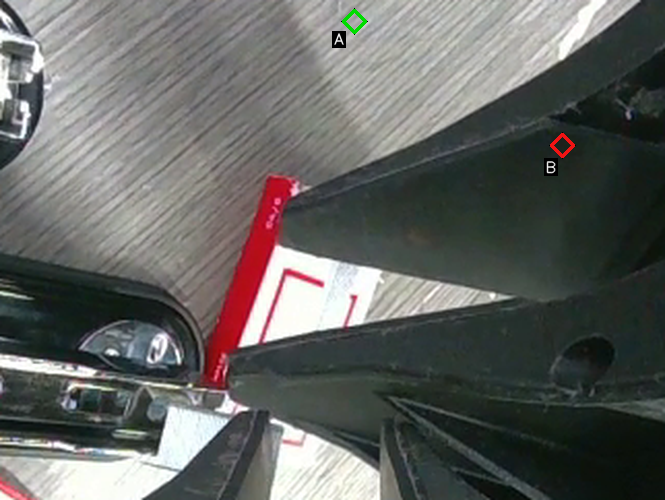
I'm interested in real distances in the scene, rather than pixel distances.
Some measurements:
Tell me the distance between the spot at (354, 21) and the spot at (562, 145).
8.0 cm
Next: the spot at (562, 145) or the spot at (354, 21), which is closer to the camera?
the spot at (562, 145)
